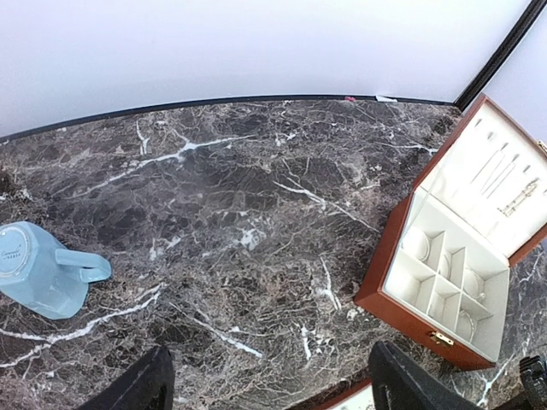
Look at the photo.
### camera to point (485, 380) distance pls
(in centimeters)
~31 centimetres

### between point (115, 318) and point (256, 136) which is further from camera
point (256, 136)

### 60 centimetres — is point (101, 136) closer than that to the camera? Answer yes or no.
yes

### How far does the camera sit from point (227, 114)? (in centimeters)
~46 centimetres

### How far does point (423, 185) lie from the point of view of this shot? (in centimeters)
~39 centimetres

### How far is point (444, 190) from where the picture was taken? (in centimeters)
~37 centimetres

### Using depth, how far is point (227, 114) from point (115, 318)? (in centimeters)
~34 centimetres

